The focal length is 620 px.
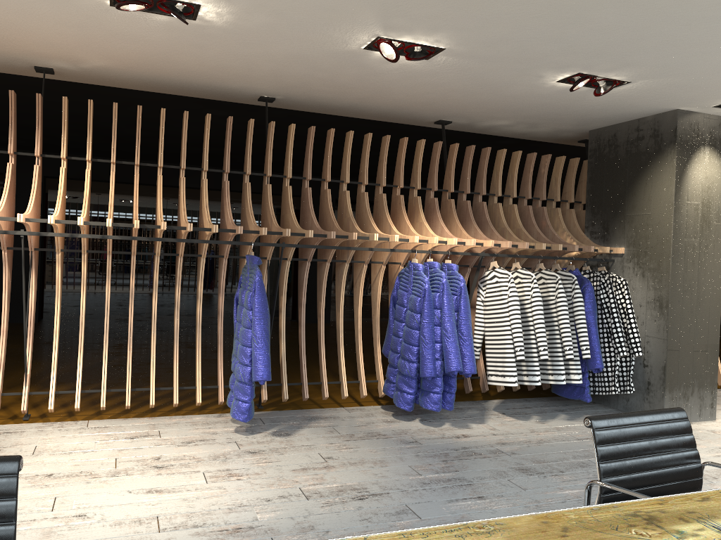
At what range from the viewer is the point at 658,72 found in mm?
4485

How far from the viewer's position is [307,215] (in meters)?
5.59

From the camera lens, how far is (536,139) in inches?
280

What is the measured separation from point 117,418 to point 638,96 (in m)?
4.98

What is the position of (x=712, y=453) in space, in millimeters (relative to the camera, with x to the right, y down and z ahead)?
(2629, 1457, 4667)

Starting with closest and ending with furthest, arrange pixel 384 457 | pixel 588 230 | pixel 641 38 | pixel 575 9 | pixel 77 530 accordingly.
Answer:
pixel 77 530 → pixel 575 9 → pixel 641 38 → pixel 384 457 → pixel 588 230

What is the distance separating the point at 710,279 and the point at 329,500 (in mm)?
4153

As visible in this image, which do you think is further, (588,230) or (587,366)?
(588,230)

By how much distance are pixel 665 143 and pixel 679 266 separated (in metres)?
1.11

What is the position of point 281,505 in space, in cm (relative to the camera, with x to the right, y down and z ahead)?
(-42, 133, 337)

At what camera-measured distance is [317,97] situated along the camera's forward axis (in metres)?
5.61

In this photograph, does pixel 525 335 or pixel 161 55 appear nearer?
pixel 161 55

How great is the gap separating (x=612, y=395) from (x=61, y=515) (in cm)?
492

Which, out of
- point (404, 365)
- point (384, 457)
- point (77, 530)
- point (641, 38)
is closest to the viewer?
point (77, 530)

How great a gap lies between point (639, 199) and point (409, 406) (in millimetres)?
2911

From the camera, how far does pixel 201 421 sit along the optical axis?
4952mm

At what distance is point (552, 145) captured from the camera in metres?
8.06

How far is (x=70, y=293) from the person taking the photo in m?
11.2

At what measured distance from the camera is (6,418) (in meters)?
4.87

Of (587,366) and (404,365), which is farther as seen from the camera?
(587,366)

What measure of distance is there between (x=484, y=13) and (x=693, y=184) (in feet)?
10.2

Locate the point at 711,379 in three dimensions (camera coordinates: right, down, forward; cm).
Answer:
(319, 109, 568)

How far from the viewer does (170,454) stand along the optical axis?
413cm
